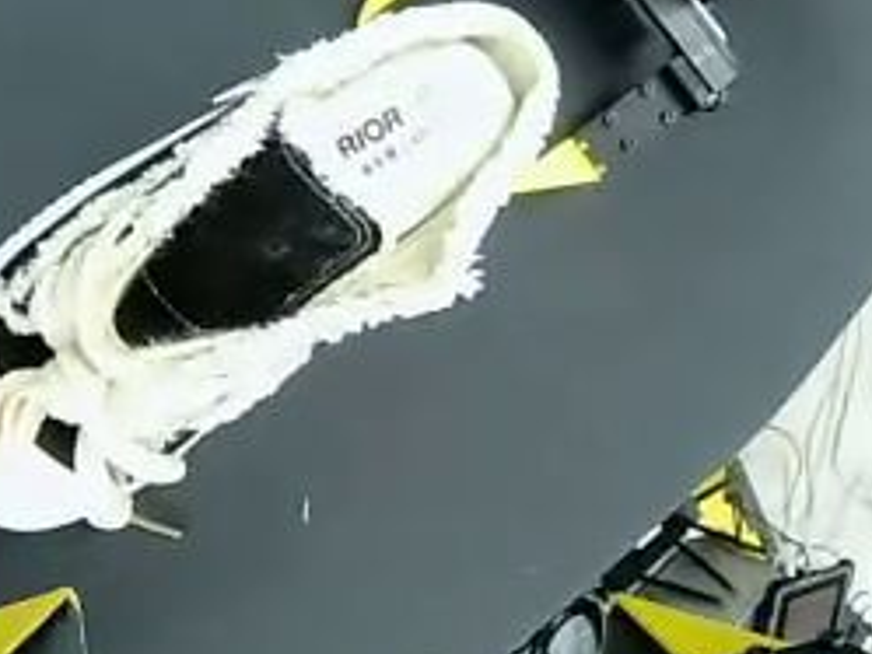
From the camera, how far is the white insole @ [397, 138]? Round it.
Answer:
26 cm
how wide would u say the fleece-edged black tongue @ [274, 239] is
Round it.
Answer:
4 cm
Next: overall length of the fleece-edged black tongue @ [274, 239]. Round it.
Answer:
6 cm
